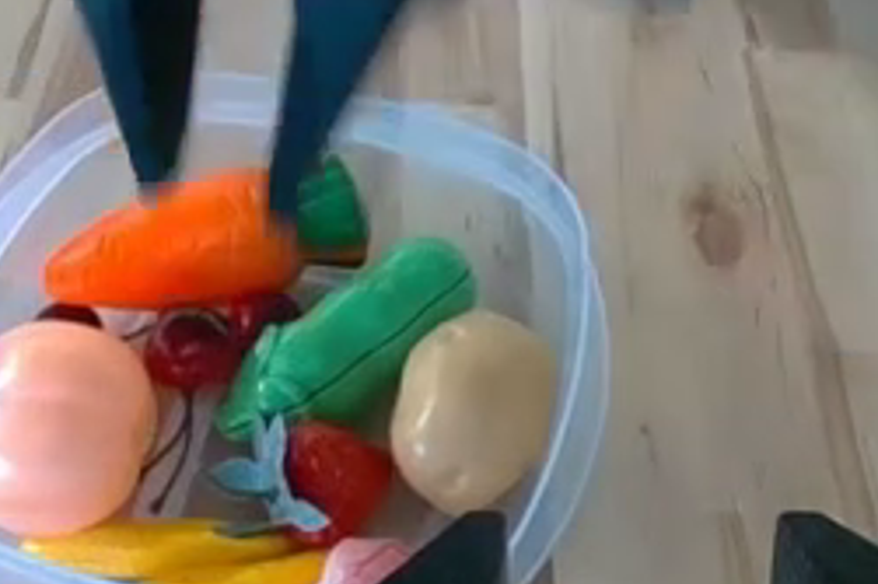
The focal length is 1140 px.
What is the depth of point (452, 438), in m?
0.30
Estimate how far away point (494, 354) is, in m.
0.31
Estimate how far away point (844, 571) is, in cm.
9.1
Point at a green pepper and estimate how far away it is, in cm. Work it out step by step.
Location: (320, 368)
Opposite edges: (221, 432), (471, 272)
Apparent size = sqrt((471 - 221)^2 + (432 - 272)^2) = 297 px
Physical size: about 8.4 cm
Depth = focal length * physical size / apparent size = 1140 * 8.4 / 297 = 32.2 cm
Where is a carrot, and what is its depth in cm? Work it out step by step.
Location: (187, 246)
Opposite edges: (45, 268), (362, 210)
Apparent size = sqrt((362 - 45)^2 + (268 - 210)^2) = 322 px
Physical size: about 9.0 cm
Depth = focal length * physical size / apparent size = 1140 * 9.0 / 322 = 31.9 cm
